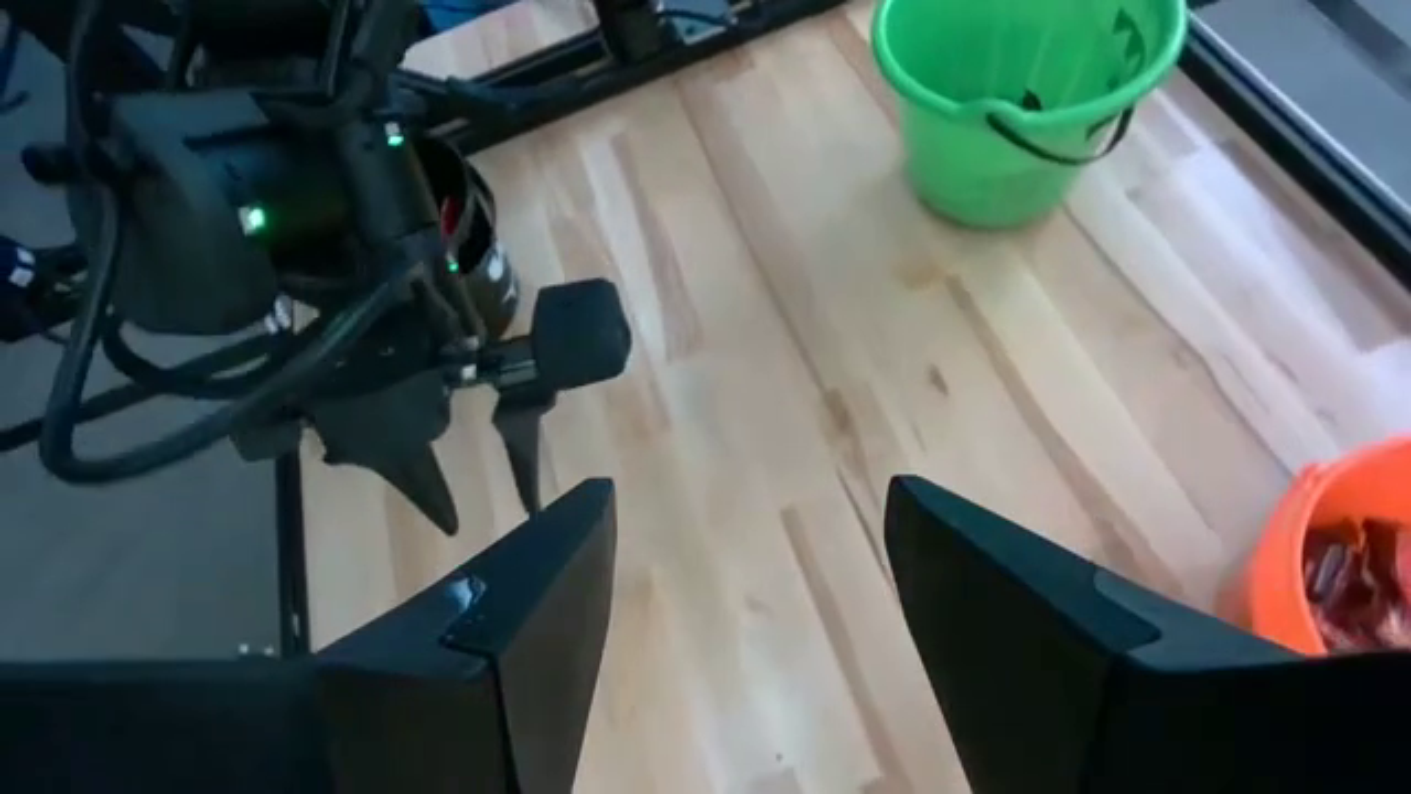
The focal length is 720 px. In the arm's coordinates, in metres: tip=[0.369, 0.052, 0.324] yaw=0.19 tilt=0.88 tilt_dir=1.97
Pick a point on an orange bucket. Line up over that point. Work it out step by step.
Orange bucket: at (1354, 488)
Going straight down, the gripper lands at: (872, 704)
Offset right in the picture ~ 0.220 m
Offset up in the picture ~ 0.075 m
Picture right, in the arm's axes = (cos(yaw), sin(yaw)) = (cos(0.19), sin(0.19)) = (0.982, 0.189)
Picture up, in the arm's axes = (-sin(yaw), cos(yaw)) = (-0.189, 0.982)
Move = offset right * picture right + offset up * picture up = 0.220 * (0.982, 0.189) + 0.075 * (-0.189, 0.982) = (0.202, 0.115) m
Goal = tip + move = (0.369, 0.052) + (0.202, 0.115) = (0.571, 0.167) m
Distance to move = sqrt(0.202**2 + 0.115**2) = 0.232 m
Lined up before the move (within 0.02 m)? 0.232 >= 0.02, so no
